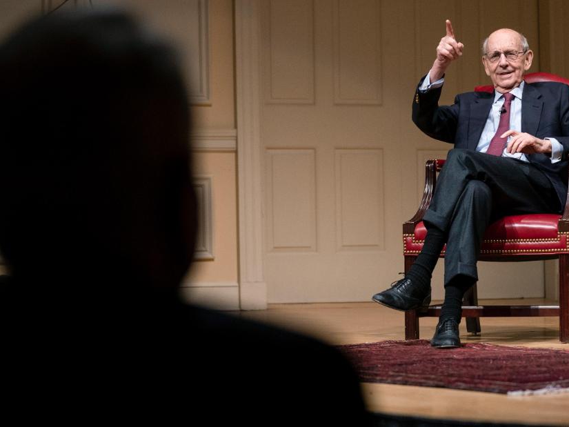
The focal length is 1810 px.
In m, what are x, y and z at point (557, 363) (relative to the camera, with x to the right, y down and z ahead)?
(0.70, 0.39, 4.67)

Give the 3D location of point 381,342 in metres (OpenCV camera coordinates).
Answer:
(0.32, 0.43, 5.96)

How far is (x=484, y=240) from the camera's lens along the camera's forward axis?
614 centimetres

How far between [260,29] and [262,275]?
136 centimetres

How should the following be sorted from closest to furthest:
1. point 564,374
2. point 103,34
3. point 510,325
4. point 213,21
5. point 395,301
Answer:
point 103,34, point 564,374, point 395,301, point 510,325, point 213,21

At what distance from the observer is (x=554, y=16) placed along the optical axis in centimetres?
1037

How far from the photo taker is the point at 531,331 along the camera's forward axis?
711cm

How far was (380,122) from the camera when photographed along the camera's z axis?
10.2m

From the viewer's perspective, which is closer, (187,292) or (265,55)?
(187,292)

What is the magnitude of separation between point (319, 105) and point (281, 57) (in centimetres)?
34

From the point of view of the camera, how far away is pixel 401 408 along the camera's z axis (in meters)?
3.58

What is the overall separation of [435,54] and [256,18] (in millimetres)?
1124

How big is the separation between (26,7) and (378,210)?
91.4 inches

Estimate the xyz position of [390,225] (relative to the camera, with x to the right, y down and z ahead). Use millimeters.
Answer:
(598, 66, 10232)

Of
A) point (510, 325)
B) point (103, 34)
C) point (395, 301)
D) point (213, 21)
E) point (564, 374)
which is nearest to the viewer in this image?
point (103, 34)

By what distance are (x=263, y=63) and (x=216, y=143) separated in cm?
67

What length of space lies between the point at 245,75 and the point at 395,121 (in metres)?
1.07

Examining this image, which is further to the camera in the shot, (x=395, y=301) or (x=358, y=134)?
(x=358, y=134)

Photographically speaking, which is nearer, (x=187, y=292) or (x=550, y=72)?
(x=187, y=292)

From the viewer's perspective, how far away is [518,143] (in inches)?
233

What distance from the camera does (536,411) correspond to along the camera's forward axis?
3.40 m

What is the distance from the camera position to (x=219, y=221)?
9.68 m

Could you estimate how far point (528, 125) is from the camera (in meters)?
6.52
